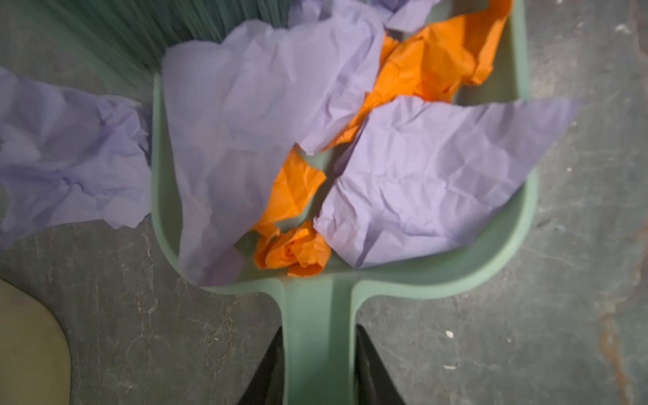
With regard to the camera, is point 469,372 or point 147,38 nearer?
point 147,38

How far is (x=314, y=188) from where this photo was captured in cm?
9.6

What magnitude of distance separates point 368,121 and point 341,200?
0.096 feet

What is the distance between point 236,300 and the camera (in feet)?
0.420

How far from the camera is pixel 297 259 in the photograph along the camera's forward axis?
0.295 feet

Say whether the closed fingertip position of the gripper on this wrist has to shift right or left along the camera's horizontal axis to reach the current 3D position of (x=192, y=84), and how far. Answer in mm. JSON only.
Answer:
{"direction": "left", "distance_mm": 42}

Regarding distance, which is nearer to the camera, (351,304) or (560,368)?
(351,304)

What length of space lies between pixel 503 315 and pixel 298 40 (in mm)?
134

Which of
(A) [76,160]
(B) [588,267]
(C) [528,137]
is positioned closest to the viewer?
(C) [528,137]

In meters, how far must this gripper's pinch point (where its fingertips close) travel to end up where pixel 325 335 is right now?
0.016

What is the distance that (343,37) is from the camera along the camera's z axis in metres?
0.070

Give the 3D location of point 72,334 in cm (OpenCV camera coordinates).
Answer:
(-17.3, 8.3, 15.7)

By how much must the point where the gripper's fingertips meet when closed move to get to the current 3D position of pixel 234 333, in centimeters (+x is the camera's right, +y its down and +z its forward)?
(-4.9, 1.8, 3.7)

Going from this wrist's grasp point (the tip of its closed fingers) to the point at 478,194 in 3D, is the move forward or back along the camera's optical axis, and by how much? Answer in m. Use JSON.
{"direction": "back", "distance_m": 0.019}

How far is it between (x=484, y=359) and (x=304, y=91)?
13.5 cm

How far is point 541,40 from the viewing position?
87 millimetres

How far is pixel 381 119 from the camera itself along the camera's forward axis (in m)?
0.082

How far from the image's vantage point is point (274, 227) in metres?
0.095

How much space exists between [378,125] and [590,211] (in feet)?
0.305

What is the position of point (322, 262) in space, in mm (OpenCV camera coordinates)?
(0, 21, 92)

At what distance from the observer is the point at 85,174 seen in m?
0.117

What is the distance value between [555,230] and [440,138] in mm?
66

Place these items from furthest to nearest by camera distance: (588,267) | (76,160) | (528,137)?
(76,160) > (588,267) > (528,137)

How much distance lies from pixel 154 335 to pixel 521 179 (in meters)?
0.201

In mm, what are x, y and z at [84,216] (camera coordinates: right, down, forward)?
(-138, 6, 131)

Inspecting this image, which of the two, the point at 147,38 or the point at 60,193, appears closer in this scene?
the point at 147,38

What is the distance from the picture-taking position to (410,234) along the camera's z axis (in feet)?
0.277
